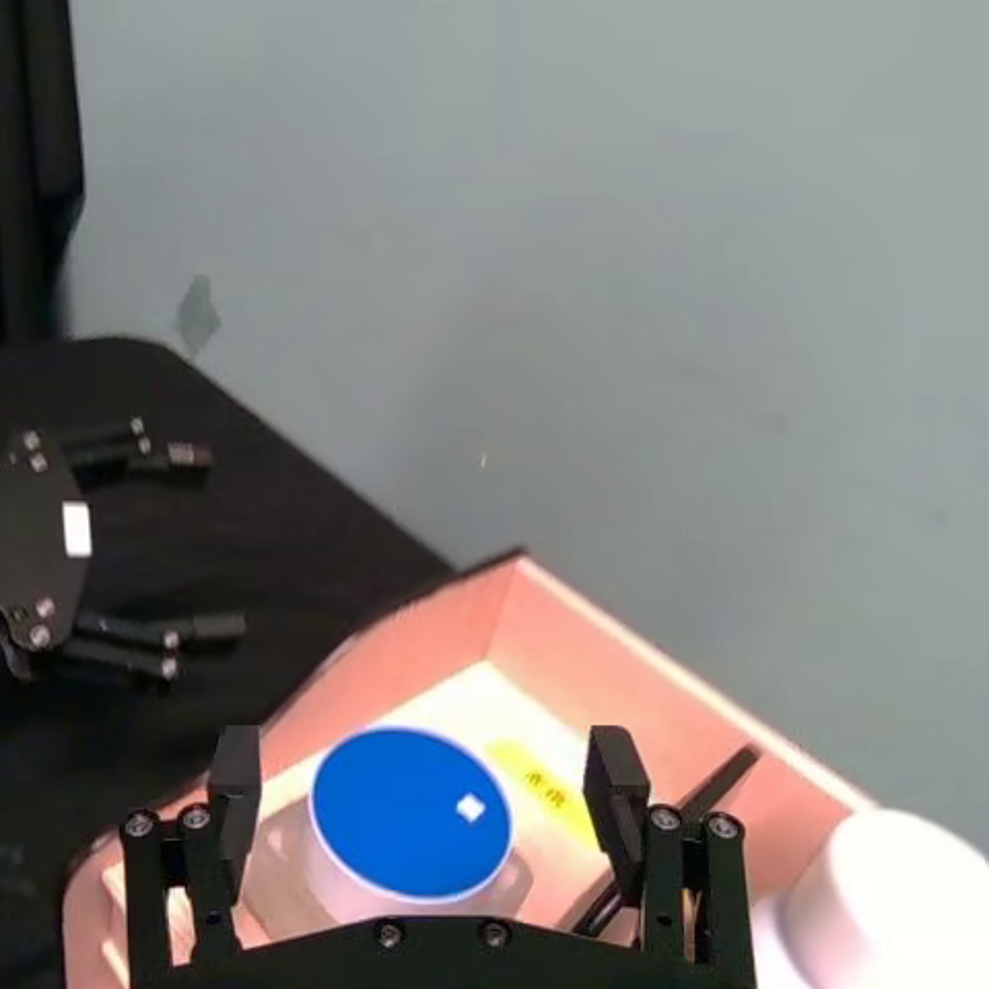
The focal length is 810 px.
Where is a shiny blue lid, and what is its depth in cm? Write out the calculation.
Pixel: (408, 812)
Edge pixels: (314, 813), (509, 813)
Apparent span = 509 - 314 = 195 px
Real span ≈ 4.9 cm
Distance = focal length * real span / apparent span = 810 * 4.9 / 195 = 20.4 cm
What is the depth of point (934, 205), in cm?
31.5
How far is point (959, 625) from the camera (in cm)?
34.3
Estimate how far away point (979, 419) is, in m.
0.321
